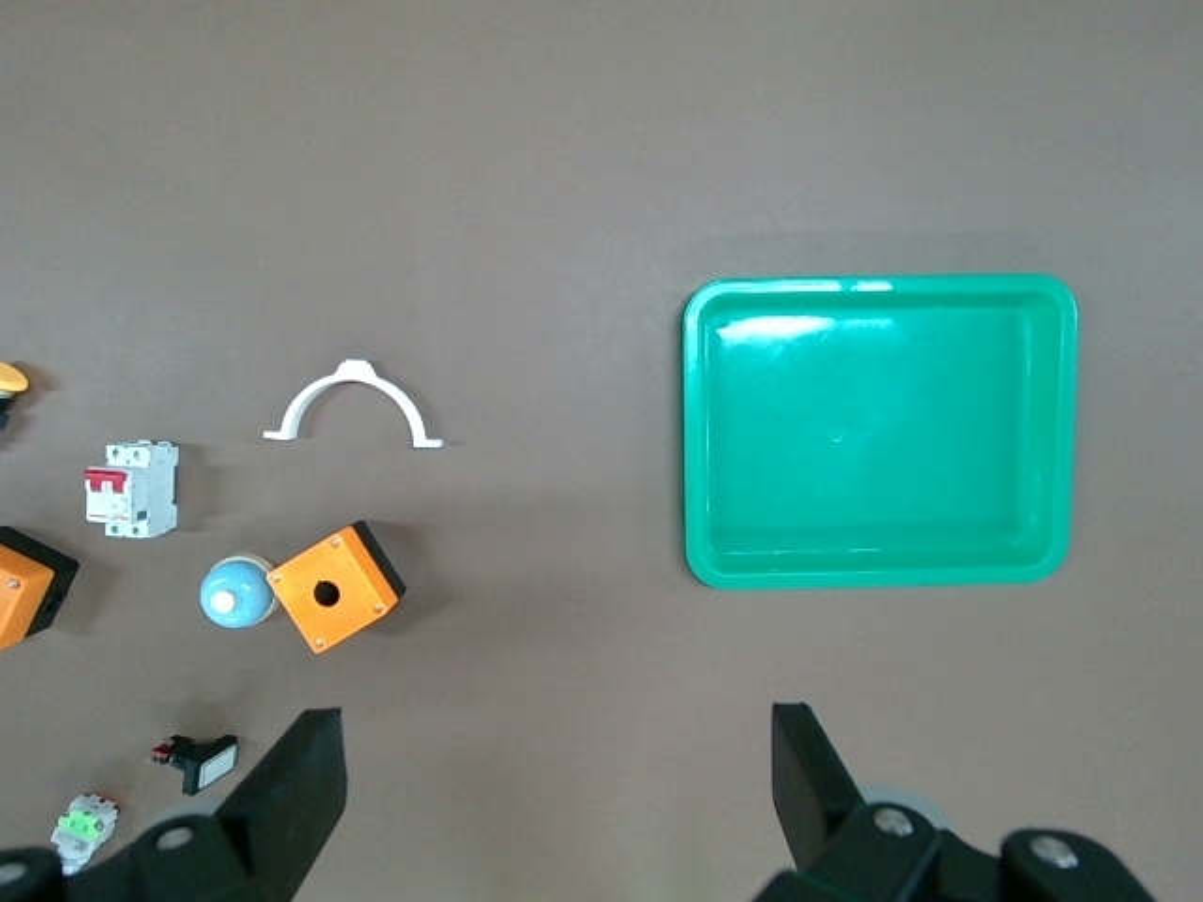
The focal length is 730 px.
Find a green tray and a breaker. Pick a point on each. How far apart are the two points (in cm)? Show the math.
Green tray: at (878, 421), depth ≈ 63.9 cm
Breaker: at (132, 489), depth ≈ 58.5 cm
Difference across the image ≈ 62.7 cm
Depth difference = 63.9 - 58.5 = 5.4 cm
Straight-line distance = sqrt(difference across the image^2 + depth difference^2) = sqrt(62.7^2 + 5.4^2) = 62.9 cm
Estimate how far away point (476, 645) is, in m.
0.660
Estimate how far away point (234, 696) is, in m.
0.665
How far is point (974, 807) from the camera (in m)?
0.674
